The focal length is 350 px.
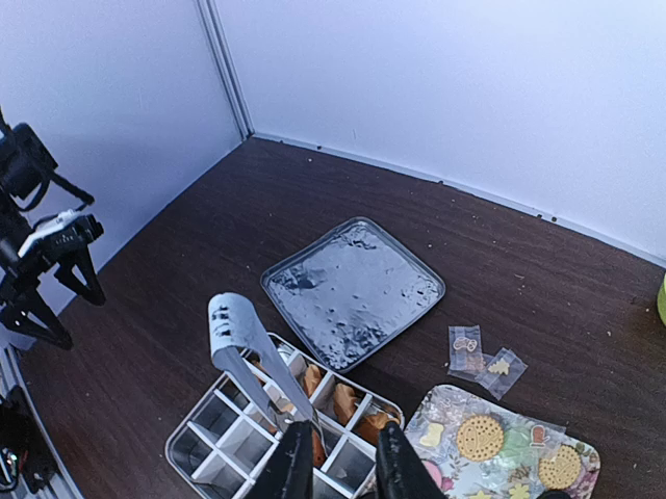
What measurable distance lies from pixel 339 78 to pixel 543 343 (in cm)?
52.4

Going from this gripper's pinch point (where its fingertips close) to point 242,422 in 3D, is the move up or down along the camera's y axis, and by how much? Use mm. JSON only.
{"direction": "down", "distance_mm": 120}

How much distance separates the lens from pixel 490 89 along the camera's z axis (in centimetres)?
43.7

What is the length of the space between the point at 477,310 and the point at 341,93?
43.4cm

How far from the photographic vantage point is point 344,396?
33.1cm

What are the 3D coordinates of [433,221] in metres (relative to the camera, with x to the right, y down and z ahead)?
(0.145, -0.038, 0.522)

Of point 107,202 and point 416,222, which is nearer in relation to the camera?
point 416,222

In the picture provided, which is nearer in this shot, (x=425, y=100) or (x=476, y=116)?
(x=476, y=116)

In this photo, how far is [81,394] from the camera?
39.0 centimetres

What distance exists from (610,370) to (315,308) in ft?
1.264

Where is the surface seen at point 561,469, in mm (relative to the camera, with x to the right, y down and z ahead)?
(223, 222, 254)

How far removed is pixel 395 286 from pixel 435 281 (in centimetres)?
5.2

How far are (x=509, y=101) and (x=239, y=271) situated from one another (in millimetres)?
464

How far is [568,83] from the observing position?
35.9 cm

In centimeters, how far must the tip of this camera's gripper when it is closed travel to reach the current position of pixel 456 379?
31.0

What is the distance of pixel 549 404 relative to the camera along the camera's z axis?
12.37 inches

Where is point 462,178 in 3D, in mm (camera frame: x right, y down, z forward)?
(214, -118, 574)

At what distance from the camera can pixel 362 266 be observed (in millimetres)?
481

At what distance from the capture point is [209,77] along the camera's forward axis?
68.3 cm

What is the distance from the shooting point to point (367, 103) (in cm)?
58.0

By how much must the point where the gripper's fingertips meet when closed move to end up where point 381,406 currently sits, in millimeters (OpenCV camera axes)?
(42, 107, 238)

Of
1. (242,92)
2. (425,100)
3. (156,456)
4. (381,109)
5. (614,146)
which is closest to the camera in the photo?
(156,456)

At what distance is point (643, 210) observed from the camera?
389 mm

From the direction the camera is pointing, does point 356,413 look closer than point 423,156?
Yes

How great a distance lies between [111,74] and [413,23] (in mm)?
523

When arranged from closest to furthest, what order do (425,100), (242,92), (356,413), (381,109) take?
(356,413)
(425,100)
(381,109)
(242,92)

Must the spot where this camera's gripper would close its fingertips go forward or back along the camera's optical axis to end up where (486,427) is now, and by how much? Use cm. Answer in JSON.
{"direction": "forward", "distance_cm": 20.2}
